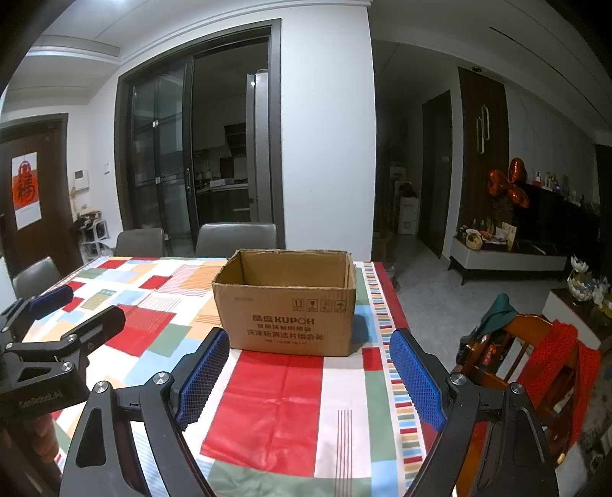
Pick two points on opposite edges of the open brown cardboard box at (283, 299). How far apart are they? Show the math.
Real span ≈ 20.8 cm
Edges: (283, 354), (284, 250)
Apparent span = √((284 - 283)² + (354 - 250)²) = 104 px
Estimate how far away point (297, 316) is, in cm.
36.9
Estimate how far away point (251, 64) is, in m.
2.125
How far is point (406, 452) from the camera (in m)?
0.222
